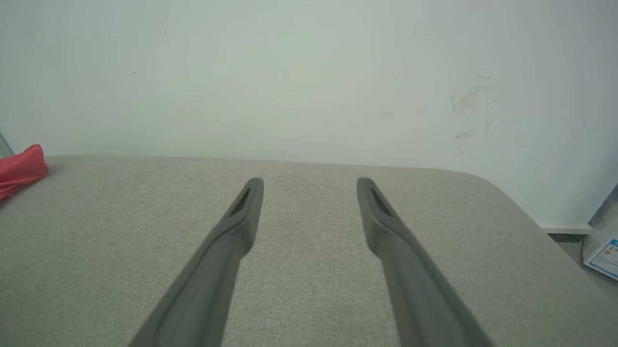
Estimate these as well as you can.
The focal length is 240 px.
<question>Which of the two, point <484, 165> or point <68, 257>, is further from the camera?</question>
<answer>Point <484, 165></answer>
<question>How distant is point <484, 165> from point <68, 257>?</question>
<answer>87.7 centimeters</answer>
<question>which of point <206, 224> and point <206, 168> does the camera see from farther away</question>
<answer>Point <206, 168></answer>
<question>Now find how far point <508, 48> is from point <206, 224>.</question>
<answer>69.9 centimeters</answer>
<question>Give me the depth of point <114, 106>.</question>
<answer>64.5 centimeters</answer>
<question>what is distance of point <508, 48> to the camera</question>
<answer>49.9 centimeters</answer>
